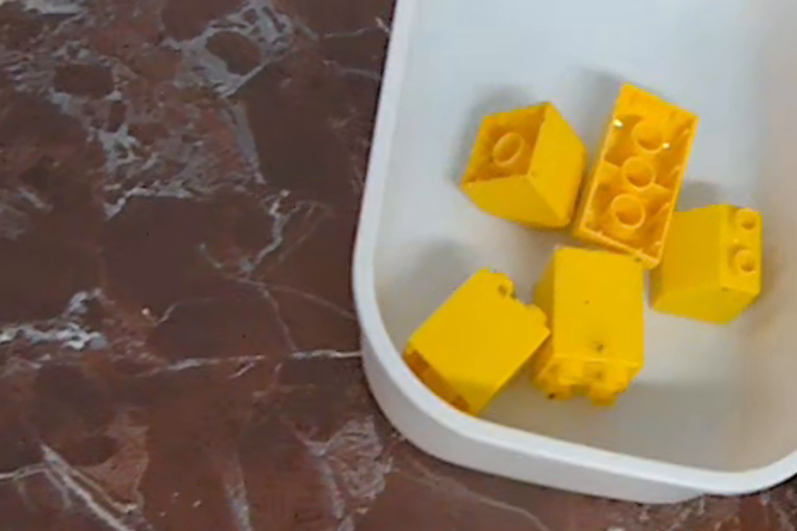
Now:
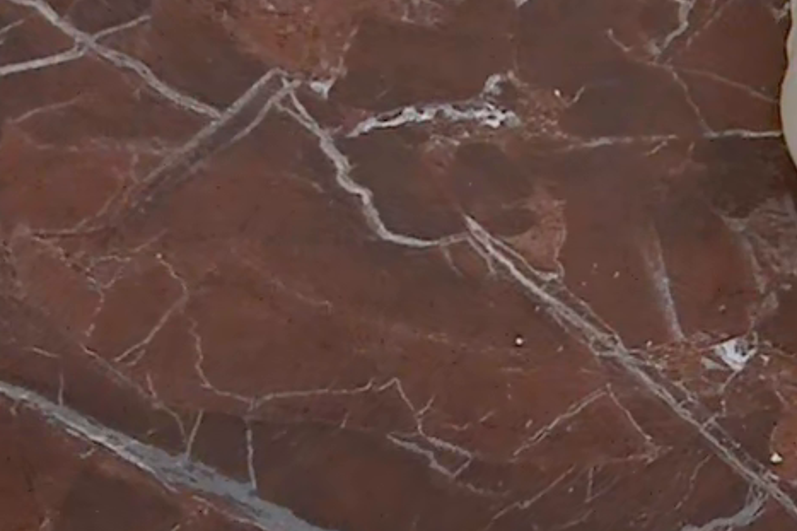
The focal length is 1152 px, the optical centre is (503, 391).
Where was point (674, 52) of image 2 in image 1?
[267, 268]
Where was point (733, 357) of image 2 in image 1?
out of view
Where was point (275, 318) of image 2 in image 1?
out of view
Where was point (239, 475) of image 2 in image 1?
out of view
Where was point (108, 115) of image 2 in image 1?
out of view
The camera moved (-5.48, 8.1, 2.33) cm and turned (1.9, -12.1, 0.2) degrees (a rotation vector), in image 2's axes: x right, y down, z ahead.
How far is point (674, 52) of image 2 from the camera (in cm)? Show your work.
In image 1: (267, 268)
Lens distortion: small, but non-square pixels can throw off triangulation
Depth ~ 38.9 cm
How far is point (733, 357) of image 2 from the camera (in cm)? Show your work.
In image 1: out of view, so can't triangulate
Depth ~ 35.2 cm
